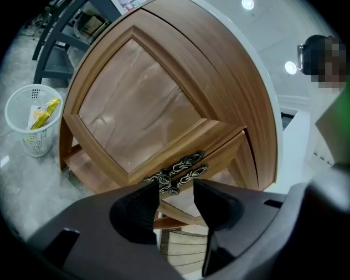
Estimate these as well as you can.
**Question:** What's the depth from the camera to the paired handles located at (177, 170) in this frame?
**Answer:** 135 millimeters.

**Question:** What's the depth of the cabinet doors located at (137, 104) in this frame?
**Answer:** 107 millimeters.

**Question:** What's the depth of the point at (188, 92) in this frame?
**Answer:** 98 millimeters.

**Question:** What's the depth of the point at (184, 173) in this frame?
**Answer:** 142 millimeters.

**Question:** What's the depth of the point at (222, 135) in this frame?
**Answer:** 114 millimeters.

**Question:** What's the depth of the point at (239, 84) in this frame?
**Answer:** 87 millimeters.

